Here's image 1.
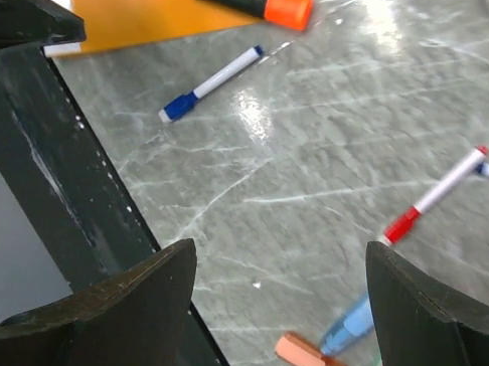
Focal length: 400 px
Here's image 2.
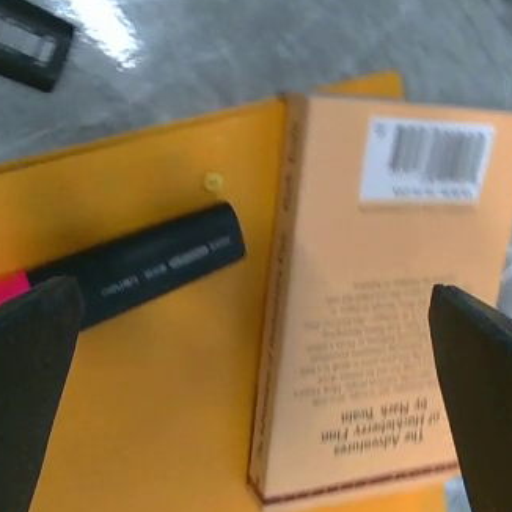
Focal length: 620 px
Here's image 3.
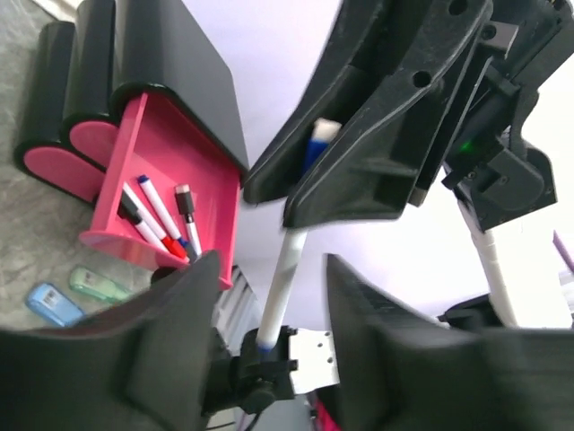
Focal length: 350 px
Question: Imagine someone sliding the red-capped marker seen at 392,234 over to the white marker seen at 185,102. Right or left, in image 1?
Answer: Left

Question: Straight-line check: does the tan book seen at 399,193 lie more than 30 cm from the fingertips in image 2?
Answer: No

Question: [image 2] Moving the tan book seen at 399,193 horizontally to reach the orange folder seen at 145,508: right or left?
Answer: Left

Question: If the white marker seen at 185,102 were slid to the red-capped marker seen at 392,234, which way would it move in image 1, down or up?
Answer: Down

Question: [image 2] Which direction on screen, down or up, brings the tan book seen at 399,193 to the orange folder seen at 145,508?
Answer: Down

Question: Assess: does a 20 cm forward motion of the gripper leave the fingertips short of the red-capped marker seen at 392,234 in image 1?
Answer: No

